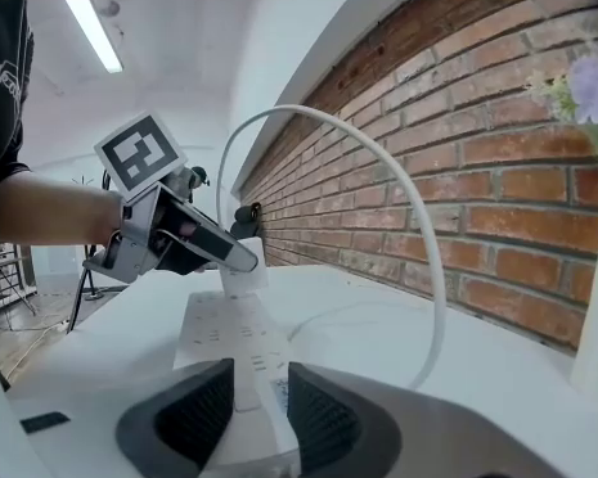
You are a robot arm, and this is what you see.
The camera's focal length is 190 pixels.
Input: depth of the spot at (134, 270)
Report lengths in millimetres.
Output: 150 mm
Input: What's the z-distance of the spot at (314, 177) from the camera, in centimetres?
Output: 81.0 cm
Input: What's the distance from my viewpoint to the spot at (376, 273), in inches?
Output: 19.7 in
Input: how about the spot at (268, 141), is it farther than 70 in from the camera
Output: Nope
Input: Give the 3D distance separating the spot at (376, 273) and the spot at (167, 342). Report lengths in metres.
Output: 0.483 m
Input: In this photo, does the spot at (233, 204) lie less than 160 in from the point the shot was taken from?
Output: Yep
